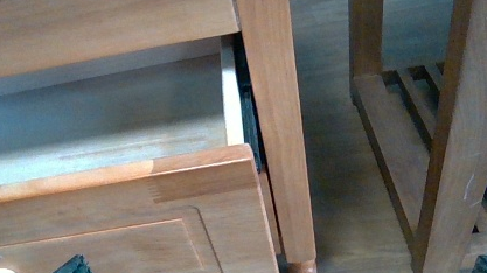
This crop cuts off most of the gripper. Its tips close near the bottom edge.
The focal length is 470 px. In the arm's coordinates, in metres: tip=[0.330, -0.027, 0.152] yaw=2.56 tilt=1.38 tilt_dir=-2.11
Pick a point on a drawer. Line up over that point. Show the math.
Drawer: pixel (123, 168)
Where the gripper would land: below the image
Gap right in the image ~ -0.088 m
Gap up in the image ~ 0.137 m
Image right, in the arm's axes = (cos(yaw), sin(yaw)) = (cos(2.56), sin(2.56)) = (-0.836, 0.549)
Image up, in the arm's axes = (-sin(yaw), cos(yaw)) = (-0.549, -0.836)
Move = gap right * image right + gap up * image up = -0.088 * (-0.836, 0.549) + 0.137 * (-0.549, -0.836) = (-0.002, -0.163) m
Goal = tip + move = (0.330, -0.027) + (-0.002, -0.163) = (0.328, -0.190) m
Length of the move = sqrt((-0.002)**2 + (-0.163)**2) = 0.163 m
Lined up before the move (within 0.02 m)? 0.163 >= 0.02, so no
